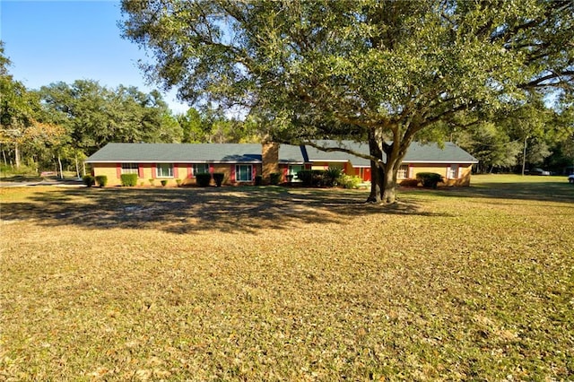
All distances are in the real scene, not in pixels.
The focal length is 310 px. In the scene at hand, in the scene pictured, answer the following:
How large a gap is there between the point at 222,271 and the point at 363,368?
3486 millimetres

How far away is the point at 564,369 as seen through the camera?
317 cm

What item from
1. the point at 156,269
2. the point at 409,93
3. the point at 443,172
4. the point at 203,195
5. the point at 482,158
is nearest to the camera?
the point at 156,269

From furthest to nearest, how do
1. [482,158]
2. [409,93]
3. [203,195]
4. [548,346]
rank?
[482,158], [203,195], [409,93], [548,346]

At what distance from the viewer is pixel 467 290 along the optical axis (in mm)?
5098

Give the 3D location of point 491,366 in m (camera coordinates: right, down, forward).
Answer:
(2.18, 1.87, 3.26)

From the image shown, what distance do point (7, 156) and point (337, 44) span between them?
7423 cm

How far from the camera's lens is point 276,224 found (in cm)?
1054

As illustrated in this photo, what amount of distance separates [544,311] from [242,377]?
430 centimetres

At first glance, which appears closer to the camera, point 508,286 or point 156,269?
point 508,286

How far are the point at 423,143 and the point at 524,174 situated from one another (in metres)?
48.0

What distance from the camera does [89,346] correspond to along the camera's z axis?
3.58 meters

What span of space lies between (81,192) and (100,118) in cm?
2080

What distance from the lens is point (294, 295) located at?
4.96 metres

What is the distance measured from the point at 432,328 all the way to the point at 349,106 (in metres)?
6.76

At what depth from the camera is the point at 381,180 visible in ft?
48.9

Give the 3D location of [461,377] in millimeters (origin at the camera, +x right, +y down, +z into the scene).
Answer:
(1776, 1895, 3107)

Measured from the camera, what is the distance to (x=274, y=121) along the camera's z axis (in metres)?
8.67

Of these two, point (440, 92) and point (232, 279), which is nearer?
point (232, 279)

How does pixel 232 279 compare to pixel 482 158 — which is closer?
pixel 232 279

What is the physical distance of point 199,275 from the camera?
19.0ft

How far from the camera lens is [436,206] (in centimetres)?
1467

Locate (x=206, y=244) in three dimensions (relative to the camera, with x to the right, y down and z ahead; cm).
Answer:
(-211, 140, 801)
